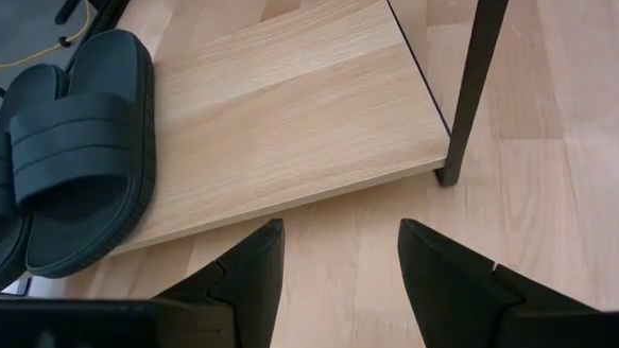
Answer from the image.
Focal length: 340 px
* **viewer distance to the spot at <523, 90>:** 28.6 centimetres
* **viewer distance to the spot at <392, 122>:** 25.4 centimetres
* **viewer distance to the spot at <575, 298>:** 21.0 centimetres
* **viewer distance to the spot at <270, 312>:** 8.4 centimetres
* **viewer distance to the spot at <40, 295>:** 31.3 centimetres
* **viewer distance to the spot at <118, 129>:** 25.5 centimetres
